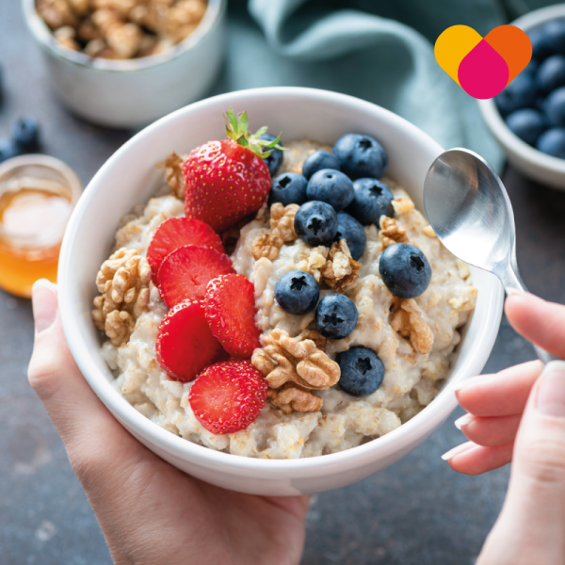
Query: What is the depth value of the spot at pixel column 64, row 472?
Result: approx. 412 mm
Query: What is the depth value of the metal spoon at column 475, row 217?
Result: approx. 296 mm
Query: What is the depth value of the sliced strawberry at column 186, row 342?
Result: approx. 290 mm
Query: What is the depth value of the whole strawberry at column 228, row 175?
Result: approx. 299 mm
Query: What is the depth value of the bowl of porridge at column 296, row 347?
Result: approx. 283 mm
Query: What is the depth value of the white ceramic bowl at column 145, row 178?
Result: approx. 331 mm
